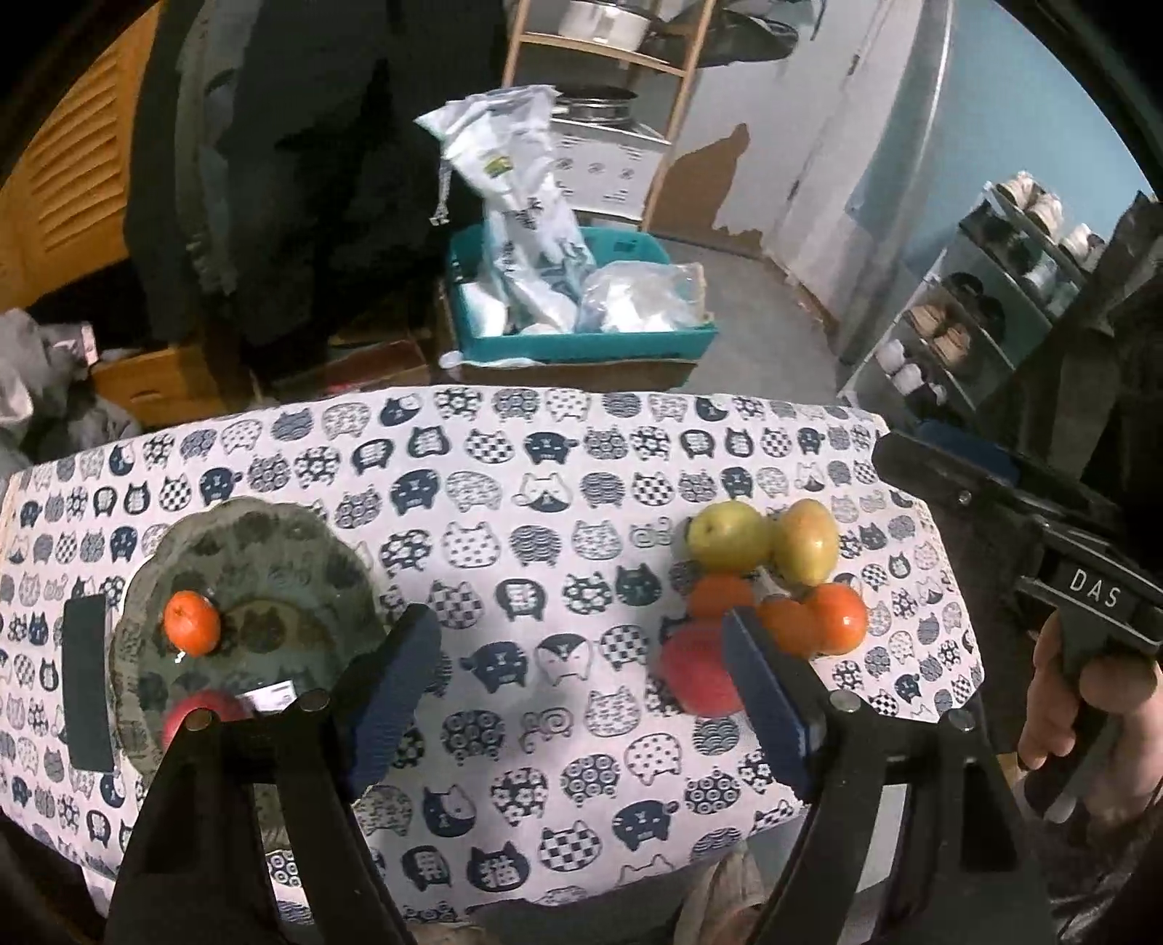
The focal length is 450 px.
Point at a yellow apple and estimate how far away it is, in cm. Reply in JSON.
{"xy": [728, 536], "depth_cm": 32.9}
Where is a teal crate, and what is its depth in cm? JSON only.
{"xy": [608, 244], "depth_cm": 68.2}
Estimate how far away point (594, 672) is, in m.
0.298
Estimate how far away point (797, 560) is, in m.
0.355
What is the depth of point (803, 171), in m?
1.307
